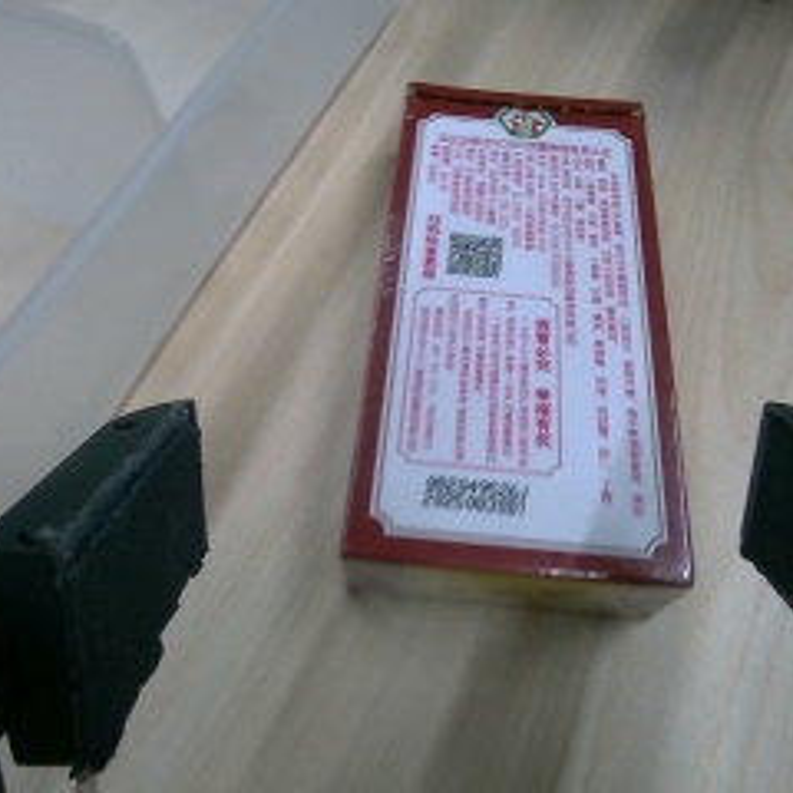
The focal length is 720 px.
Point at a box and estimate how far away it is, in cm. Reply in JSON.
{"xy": [517, 484], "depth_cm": 12.3}
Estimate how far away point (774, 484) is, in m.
0.087
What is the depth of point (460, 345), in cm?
13.6
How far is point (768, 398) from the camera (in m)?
0.162
